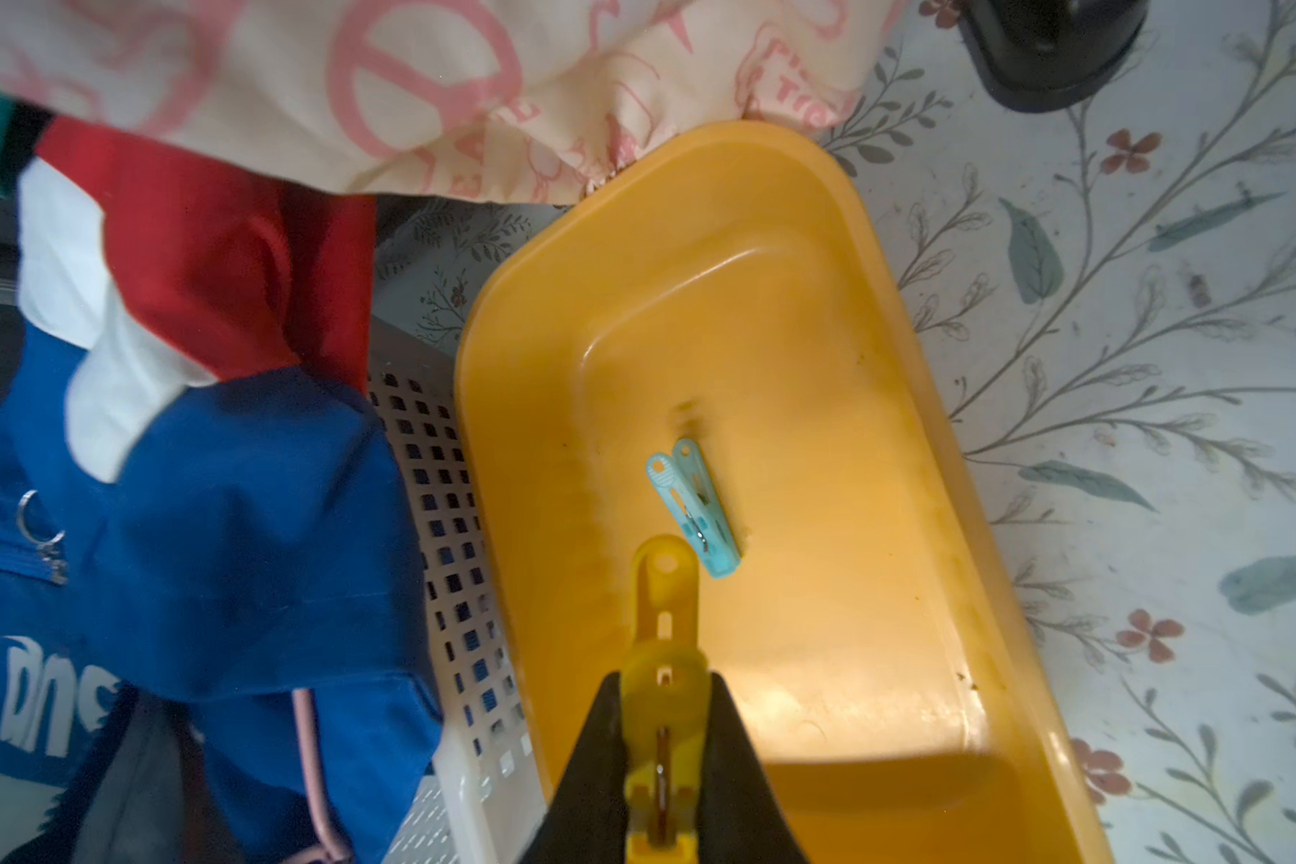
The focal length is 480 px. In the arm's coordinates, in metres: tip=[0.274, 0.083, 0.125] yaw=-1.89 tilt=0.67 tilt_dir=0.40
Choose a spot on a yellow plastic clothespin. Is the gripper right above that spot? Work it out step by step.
Yellow plastic clothespin: at (664, 676)
Going straight down, the gripper lands at: (804, 567)
Offset right in the image ≈ 0.008 m (as if seen from straight overhead; perspective puts the point's pixel left of the landing spot)
Offset up in the image ≈ 0.014 m (as if seen from straight overhead; perspective puts the point's pixel below the landing spot)
Image right, in the arm's axes = (cos(yaw), sin(yaw)) = (cos(-1.89), sin(-1.89)) = (-0.314, -0.949)
Image up, in the arm's axes = (-sin(yaw), cos(yaw)) = (0.949, -0.314)
Move = offset right * image right + offset up * image up = 0.008 * (-0.314, -0.949) + 0.014 * (0.949, -0.314) = (0.011, -0.012) m
New position = tip + move = (0.274, 0.083) + (0.011, -0.012) = (0.285, 0.071) m
Length of the move = sqrt(0.011^2 + (-0.012)^2) = 0.016 m
Lined up (within 0.02 m)? 0.016 < 0.02, so yes
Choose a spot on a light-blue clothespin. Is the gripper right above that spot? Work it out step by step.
Light-blue clothespin: at (679, 475)
Going straight down, the gripper lands at: (804, 567)
Offset right in the image ≈ -0.044 m
Offset up in the image ≈ 0.035 m
Image right, in the arm's axes = (cos(yaw), sin(yaw)) = (cos(-1.89), sin(-1.89)) = (-0.314, -0.949)
Image up, in the arm's axes = (-sin(yaw), cos(yaw)) = (0.949, -0.314)
Move = offset right * image right + offset up * image up = -0.044 * (-0.314, -0.949) + 0.035 * (0.949, -0.314) = (0.047, 0.031) m
New position = tip + move = (0.274, 0.083) + (0.047, 0.031) = (0.321, 0.114) m
Length of the move = sqrt(0.047^2 + 0.031^2) = 0.056 m
Lined up (within 0.02 m)? 0.056 >= 0.02, so no
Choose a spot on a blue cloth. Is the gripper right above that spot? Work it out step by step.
Blue cloth: at (242, 589)
Going straight down, the gripper lands at: (804, 567)
Offset right in the image ≈ -0.111 m
Offset up in the image ≈ 0.012 m (as if seen from straight overhead; perspective puts the point's pixel below the landing spot)
Image right, in the arm's axes = (cos(yaw), sin(yaw)) = (cos(-1.89), sin(-1.89)) = (-0.314, -0.949)
Image up, in the arm's axes = (-sin(yaw), cos(yaw)) = (0.949, -0.314)
Move = offset right * image right + offset up * image up = -0.111 * (-0.314, -0.949) + 0.012 * (0.949, -0.314) = (0.046, 0.102) m
New position = tip + move = (0.274, 0.083) + (0.046, 0.102) = (0.320, 0.185) m
Length of the move = sqrt(0.046^2 + 0.102^2) = 0.112 m
Lined up (within 0.02 m)? 0.112 >= 0.02, so no
